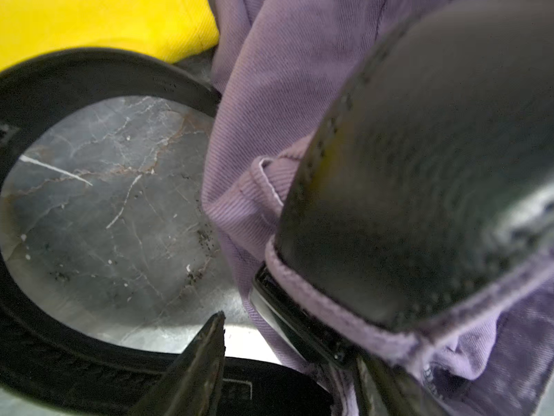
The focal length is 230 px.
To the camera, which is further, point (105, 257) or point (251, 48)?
point (105, 257)

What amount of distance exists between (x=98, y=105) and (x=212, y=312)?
12.8 centimetres

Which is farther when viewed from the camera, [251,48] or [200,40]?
[200,40]

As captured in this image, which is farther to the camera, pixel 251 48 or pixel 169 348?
pixel 169 348

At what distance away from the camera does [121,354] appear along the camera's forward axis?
0.13m

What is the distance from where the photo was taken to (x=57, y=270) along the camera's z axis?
0.13 meters

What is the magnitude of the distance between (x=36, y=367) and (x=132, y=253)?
54mm

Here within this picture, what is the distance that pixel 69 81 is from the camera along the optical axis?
118mm

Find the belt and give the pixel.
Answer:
[440, 162]

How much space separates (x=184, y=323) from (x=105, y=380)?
39 mm

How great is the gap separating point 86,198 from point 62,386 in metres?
0.08

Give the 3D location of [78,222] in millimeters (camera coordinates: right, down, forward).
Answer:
(-107, 7, 131)

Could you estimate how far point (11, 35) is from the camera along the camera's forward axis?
0.12 meters

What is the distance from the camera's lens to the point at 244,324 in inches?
5.85

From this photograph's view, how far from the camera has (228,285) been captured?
0.481 ft

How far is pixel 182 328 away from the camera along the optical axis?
141 millimetres

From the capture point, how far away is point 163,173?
0.14 meters

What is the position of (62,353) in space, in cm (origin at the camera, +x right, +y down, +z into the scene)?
(-10.0, 6.3, 11.6)
